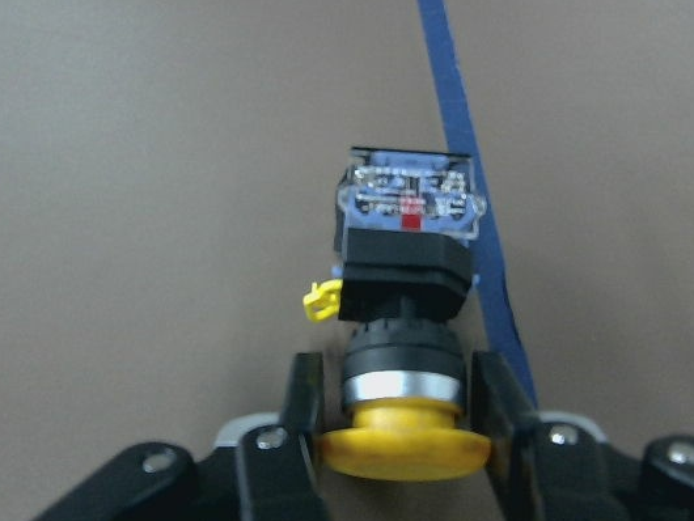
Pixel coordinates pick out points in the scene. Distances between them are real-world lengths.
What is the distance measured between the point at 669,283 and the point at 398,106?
9.9 centimetres

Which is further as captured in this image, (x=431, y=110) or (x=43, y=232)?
(x=431, y=110)

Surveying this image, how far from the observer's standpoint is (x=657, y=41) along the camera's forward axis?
0.218 metres

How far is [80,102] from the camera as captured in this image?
19.2 centimetres

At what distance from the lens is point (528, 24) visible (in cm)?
21.7

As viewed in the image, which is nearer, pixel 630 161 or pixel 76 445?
pixel 76 445

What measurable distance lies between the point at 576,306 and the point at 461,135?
6.4cm

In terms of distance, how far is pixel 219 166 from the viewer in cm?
18.6

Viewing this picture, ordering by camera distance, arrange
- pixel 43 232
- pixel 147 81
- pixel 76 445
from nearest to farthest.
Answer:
pixel 76 445, pixel 43 232, pixel 147 81

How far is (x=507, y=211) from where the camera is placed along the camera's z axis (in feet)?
0.611

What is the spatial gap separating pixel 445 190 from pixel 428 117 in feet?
0.180

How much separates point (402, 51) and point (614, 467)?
0.496 ft

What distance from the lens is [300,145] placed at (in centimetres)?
19.0

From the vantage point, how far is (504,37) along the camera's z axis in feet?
0.701

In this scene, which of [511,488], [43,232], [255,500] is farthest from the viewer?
[43,232]

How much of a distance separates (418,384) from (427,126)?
9.7cm

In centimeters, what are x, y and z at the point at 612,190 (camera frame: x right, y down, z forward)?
(8.4, -2.2, 19.2)

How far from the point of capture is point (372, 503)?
0.152 meters

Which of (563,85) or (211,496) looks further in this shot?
(563,85)

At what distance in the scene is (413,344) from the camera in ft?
0.439

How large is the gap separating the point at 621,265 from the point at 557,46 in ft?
0.275

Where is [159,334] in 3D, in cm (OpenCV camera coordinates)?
(-5.0, 2.0, 16.5)

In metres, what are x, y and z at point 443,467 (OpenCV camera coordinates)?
(0.020, 0.043, 0.129)
